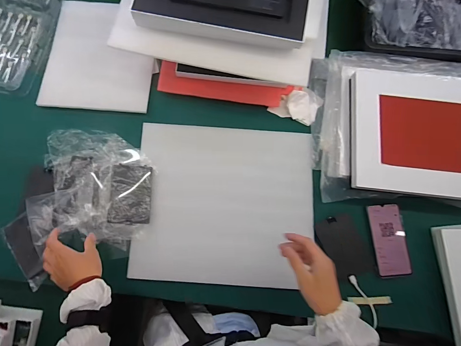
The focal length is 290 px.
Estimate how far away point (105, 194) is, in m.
0.570
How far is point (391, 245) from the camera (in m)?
0.593
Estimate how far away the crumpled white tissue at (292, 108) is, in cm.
66.4
